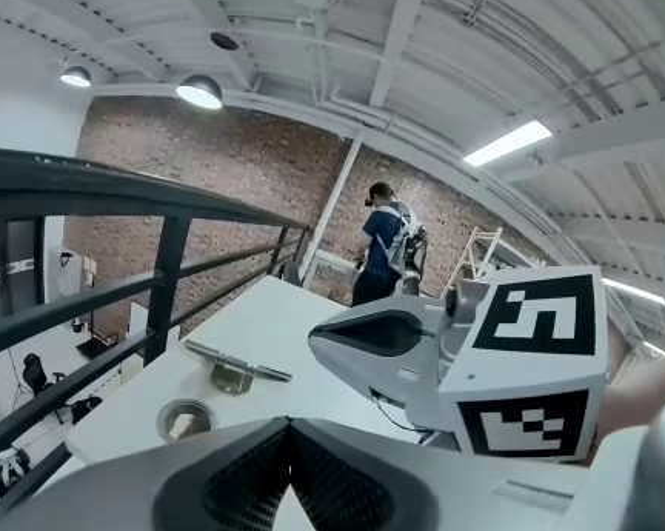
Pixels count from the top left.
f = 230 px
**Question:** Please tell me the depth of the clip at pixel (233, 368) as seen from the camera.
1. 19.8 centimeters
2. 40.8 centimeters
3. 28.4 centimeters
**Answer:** 3.

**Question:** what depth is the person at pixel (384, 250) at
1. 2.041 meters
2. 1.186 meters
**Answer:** 1.

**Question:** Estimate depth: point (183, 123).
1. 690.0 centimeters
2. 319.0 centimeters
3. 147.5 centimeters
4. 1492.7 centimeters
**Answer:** 2.

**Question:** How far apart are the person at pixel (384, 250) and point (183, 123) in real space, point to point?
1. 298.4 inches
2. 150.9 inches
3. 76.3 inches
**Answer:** 2.

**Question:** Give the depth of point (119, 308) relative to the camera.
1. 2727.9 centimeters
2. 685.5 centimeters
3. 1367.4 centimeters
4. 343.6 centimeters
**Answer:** 4.

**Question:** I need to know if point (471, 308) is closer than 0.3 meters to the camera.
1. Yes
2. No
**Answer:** 1.

